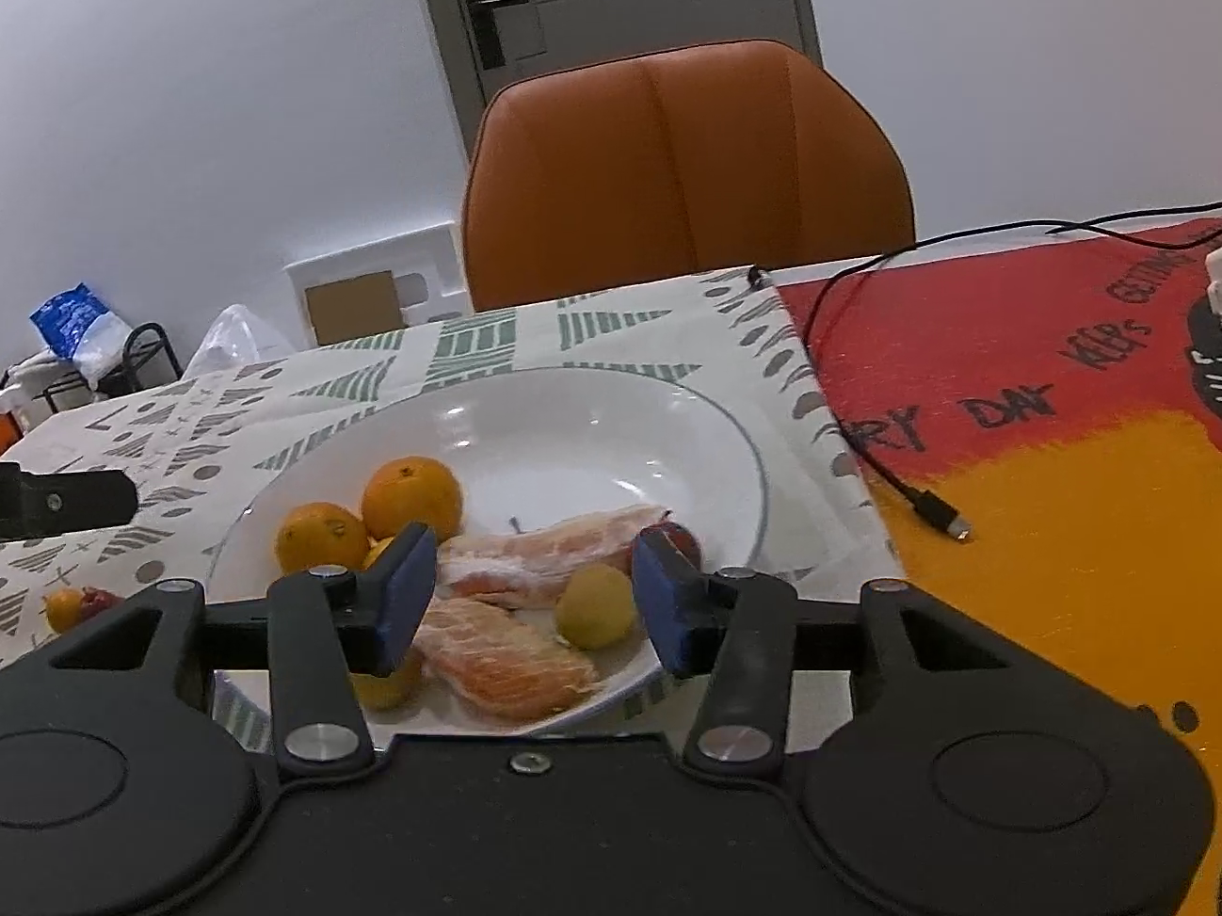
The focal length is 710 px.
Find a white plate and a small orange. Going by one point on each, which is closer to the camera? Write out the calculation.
White plate: pixel (549, 445), depth ≈ 31.6 cm
Small orange: pixel (413, 488), depth ≈ 27.3 cm
Comparison: 27.3 < 31.6
Answer: small orange
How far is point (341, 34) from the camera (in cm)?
153.3
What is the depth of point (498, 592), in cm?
23.5
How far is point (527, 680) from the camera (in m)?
0.19
